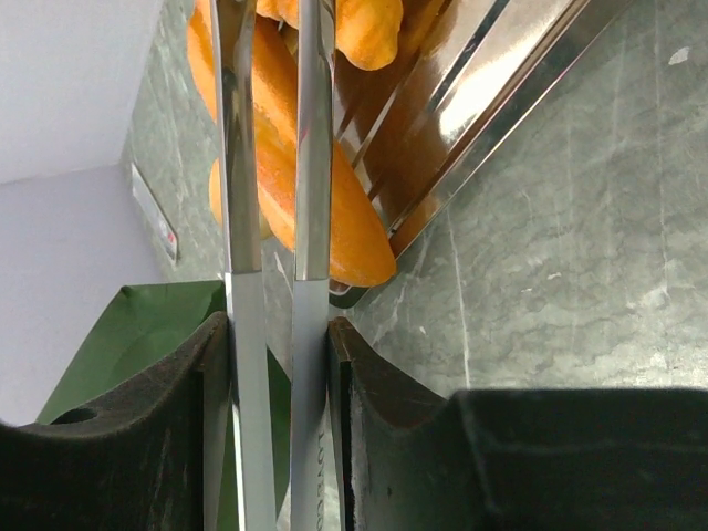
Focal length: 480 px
(1) Along the approach direction, how far must the gripper still advance to reach the tray at (486, 100) in mm?
Solution: 108
(2) How far forward of the tool tip is the long baguette at (356, 236), along the tool axis in mm?
Solution: 93
(3) Please say if the tray at (486, 100) is on the left or right of the tool.
Solution: right
(4) how far is the long baguette at (356, 236) off the gripper centerline, left or right in mm? Count right as positive.
Solution: +35
